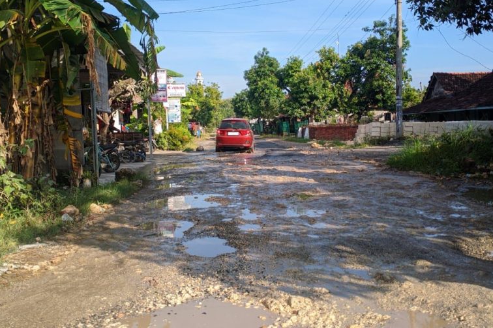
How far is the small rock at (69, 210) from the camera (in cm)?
694.9
